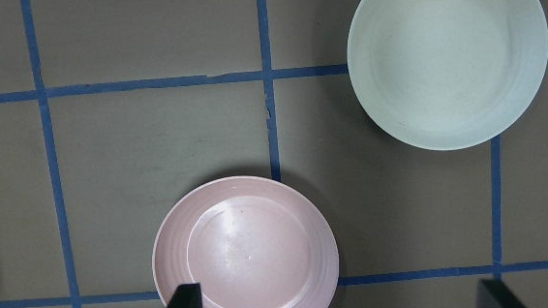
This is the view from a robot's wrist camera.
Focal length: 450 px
(1) Check: the cream plate near (447, 47) lies to the left of the end effector?
Solution: No
(2) Which way is the pink plate near (245, 261), left or right of the gripper jaws?
Solution: Left
(3) Quick check: fingertips to the pink plate near (245, 261), along the approach axis, how far in millimeters?
Solution: 339 mm
(4) Along the approach direction, how far is the cream plate near (447, 47) past the fingertips in millimeters?
Solution: 327 mm
